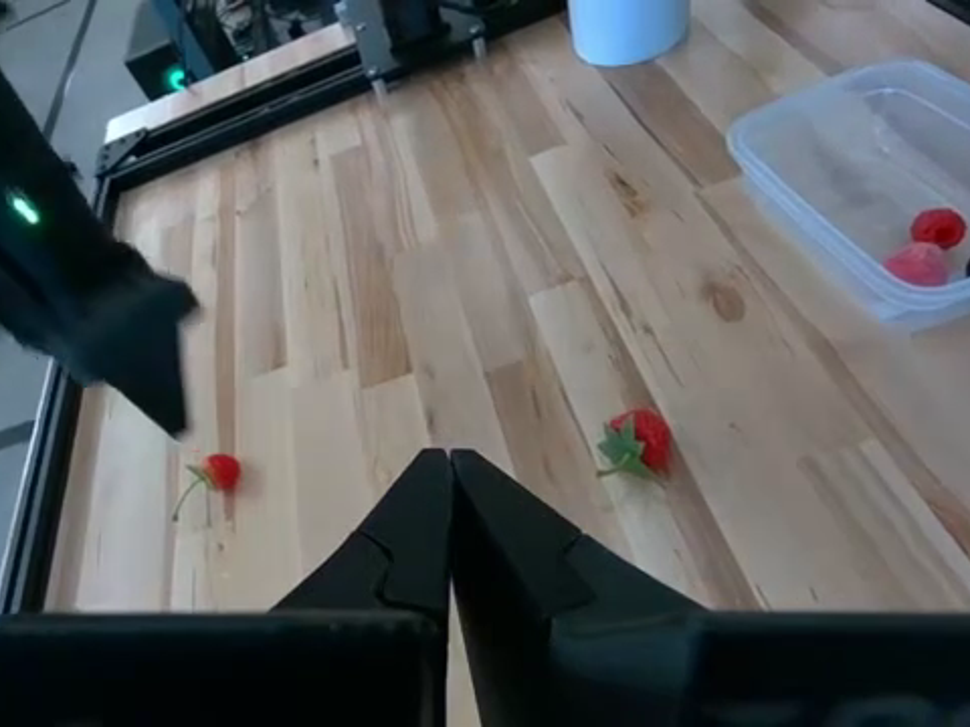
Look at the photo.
Operator: In the wrist view, how should the gripper be shifted to sit in line with the red berry located at x=940, y=229? Reply in plain English.
Robot: Getting the TCP in line with the red berry located at x=940, y=229 takes 29.8 cm right and 0.5 cm up.
Operator: From the jaws, how far left or right is the strawberry located at x=633, y=447? Reply in plain English.
Robot: Centering the tool tip on the strawberry located at x=633, y=447 calls for a sideways translation of 11.2 cm right.
Operator: How far past the fingertips, in the pointing direction, is the red berry located at x=940, y=229? Reply in plain English.
Robot: Counting only the direction the gripper points, the red berry located at x=940, y=229 is ahead of the jaw tips by 27.9 cm.
